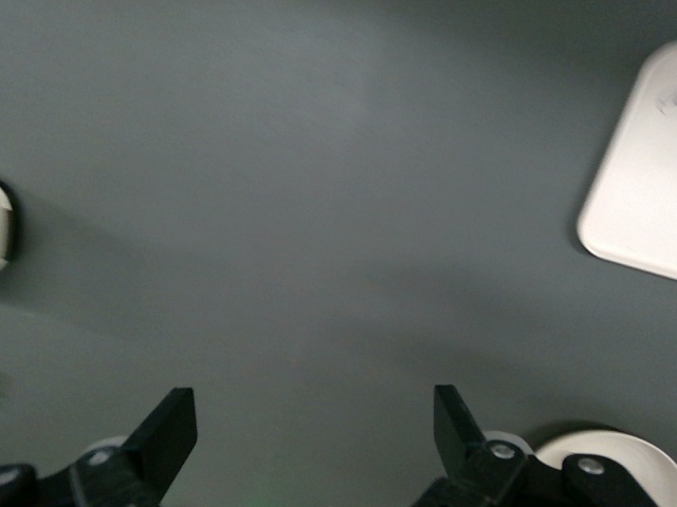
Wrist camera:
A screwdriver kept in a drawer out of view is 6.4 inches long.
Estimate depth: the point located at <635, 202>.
Around 43.8 centimetres.

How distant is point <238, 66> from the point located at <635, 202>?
They're about 46.0 centimetres apart.

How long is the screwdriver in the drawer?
6.4 inches

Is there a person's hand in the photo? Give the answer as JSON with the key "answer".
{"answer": "no"}

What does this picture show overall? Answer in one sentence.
A plain grey surface seen from above, with two black gripper fingers at the bottom and a few pale objects partly in view around the edges.

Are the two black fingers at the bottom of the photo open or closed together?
Open

